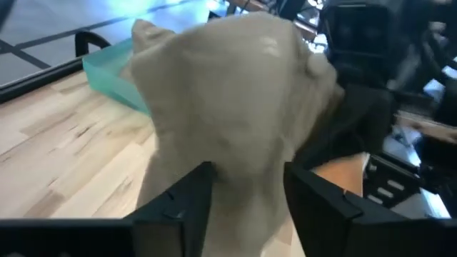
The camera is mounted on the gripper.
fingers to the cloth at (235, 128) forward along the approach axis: 1.4 centimetres.
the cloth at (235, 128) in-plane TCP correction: Left 0.7 centimetres / up 1.6 centimetres.
